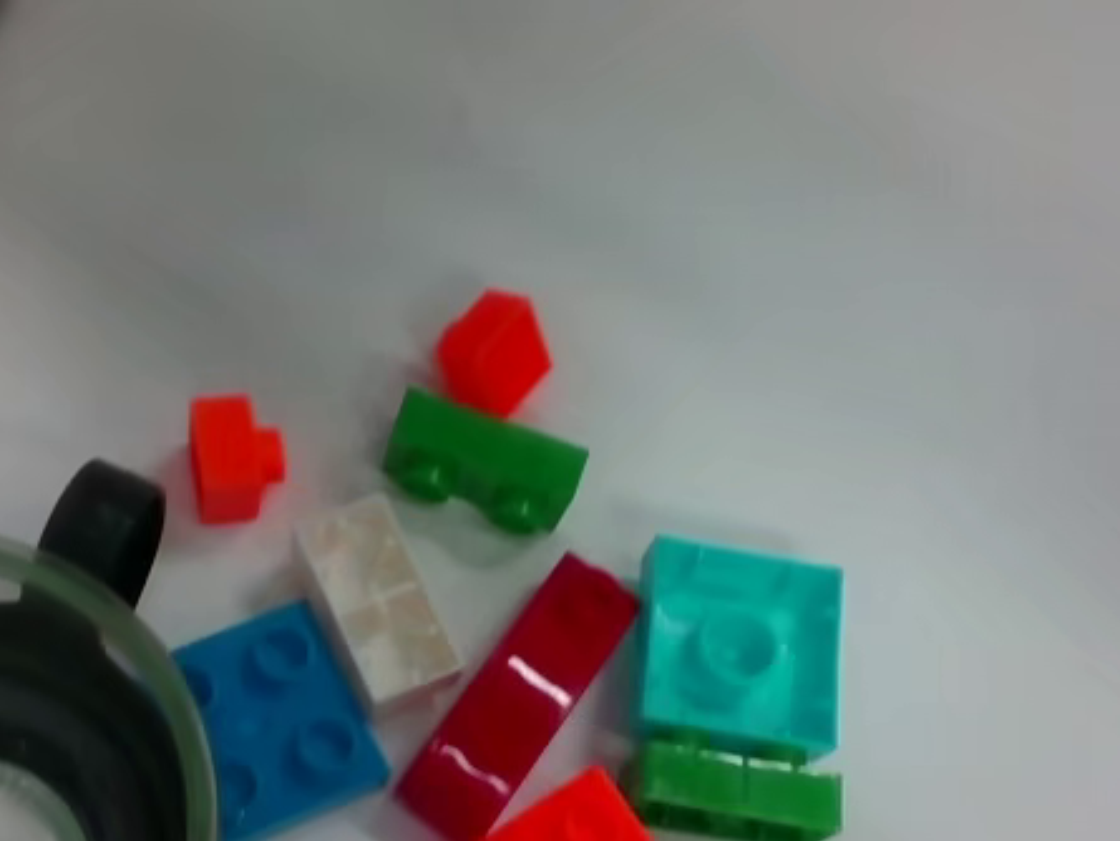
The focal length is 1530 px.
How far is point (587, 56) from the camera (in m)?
0.293
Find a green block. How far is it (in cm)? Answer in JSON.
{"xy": [514, 472], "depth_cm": 24.5}
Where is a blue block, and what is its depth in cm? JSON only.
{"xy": [295, 754], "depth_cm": 22.6}
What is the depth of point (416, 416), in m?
0.245
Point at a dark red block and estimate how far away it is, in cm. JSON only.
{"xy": [570, 628], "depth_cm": 24.1}
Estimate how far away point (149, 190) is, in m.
0.268
